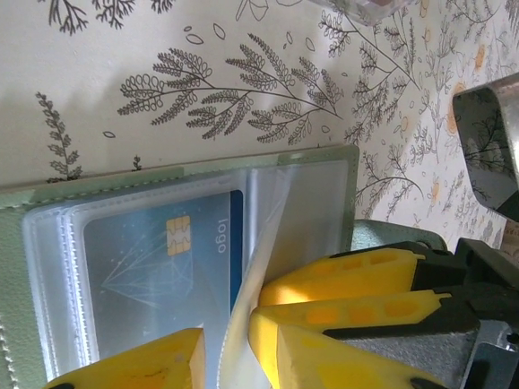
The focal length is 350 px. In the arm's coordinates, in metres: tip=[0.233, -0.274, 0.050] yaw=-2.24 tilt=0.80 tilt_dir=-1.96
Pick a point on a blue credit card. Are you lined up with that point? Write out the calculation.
Blue credit card: at (165, 259)
Spot straight below the gripper: (187, 311)
Error right in the image ≈ -0.007 m
Error up in the image ≈ 0.020 m
Image right, in the arm's axes = (cos(yaw), sin(yaw)) = (cos(-2.24), sin(-2.24)) = (-0.620, -0.784)
Image up, in the arm's axes = (-sin(yaw), cos(yaw)) = (0.784, -0.620)
Move = error right · image right + error up · image up = -0.007 · (-0.620, -0.784) + 0.020 · (0.784, -0.620) = (0.020, -0.007) m
Target = tip + move = (0.233, -0.274) + (0.020, -0.007) = (0.253, -0.281) m
Distance to move = √(0.020² + (-0.007)²) = 0.021 m
Lined up (within 0.02 m)? 0.021 ≥ 0.02, so no
